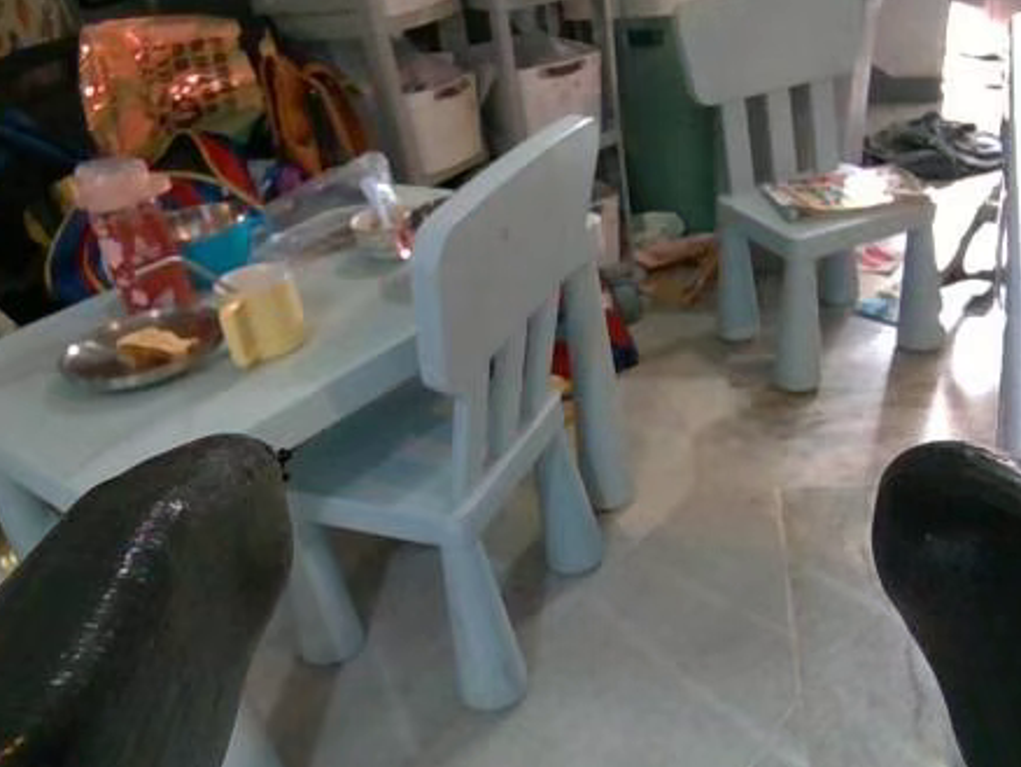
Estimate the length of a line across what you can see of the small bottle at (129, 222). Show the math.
Physical span ~ 16.3 cm
Opposite edges: (115, 160), (148, 308)
Apparent span = sqrt((148 - 115)**2 + (308 - 160)**2) = 152 px
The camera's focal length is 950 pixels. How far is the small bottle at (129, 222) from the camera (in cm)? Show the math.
Distance from the camera = focal length * physical span / apparent span = 950 * 16.3 / 152 = 101.9 cm
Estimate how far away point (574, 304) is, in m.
1.218
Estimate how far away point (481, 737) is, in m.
1.075
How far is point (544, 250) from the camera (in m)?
0.994
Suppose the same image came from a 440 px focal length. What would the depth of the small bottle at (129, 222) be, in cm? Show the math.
Distance from the camera = focal length * physical span / apparent span = 440 * 16.3 / 152 = 47.2 cm
